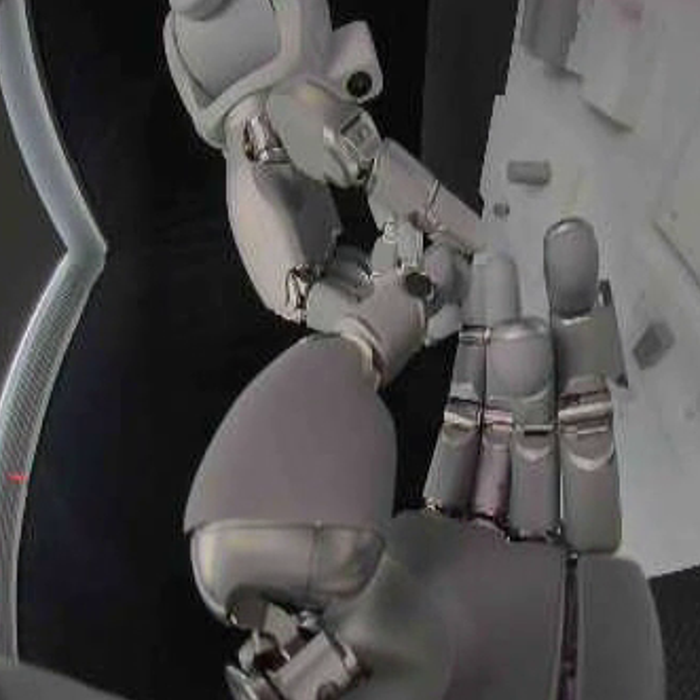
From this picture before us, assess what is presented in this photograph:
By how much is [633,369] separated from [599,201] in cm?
10.2

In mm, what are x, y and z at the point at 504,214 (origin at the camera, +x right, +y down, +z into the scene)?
(161, -119, 259)

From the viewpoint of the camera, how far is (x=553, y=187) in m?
0.18

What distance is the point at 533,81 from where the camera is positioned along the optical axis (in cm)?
18.2

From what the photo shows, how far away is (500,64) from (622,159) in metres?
0.21

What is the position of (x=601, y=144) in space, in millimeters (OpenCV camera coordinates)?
(171, -121, 126)

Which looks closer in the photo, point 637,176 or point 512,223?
point 637,176

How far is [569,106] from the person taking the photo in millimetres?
147

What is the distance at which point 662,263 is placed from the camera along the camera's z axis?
0.09m

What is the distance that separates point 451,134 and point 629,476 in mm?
489

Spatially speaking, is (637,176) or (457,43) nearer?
(637,176)

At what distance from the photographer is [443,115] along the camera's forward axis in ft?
1.47

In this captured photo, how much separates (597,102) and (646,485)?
216 millimetres

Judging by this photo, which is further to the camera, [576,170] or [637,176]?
[576,170]

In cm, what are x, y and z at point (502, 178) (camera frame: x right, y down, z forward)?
(16.0, -15.4, 25.8)

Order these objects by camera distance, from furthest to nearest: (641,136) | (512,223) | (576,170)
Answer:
1. (512,223)
2. (576,170)
3. (641,136)

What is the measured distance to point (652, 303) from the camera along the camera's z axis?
0.10 m

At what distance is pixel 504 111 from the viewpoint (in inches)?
9.16

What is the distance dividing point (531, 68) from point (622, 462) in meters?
0.30

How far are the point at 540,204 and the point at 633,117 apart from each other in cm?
11.1

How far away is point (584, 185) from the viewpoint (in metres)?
0.15

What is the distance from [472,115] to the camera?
0.34 metres

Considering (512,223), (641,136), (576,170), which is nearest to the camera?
(641,136)
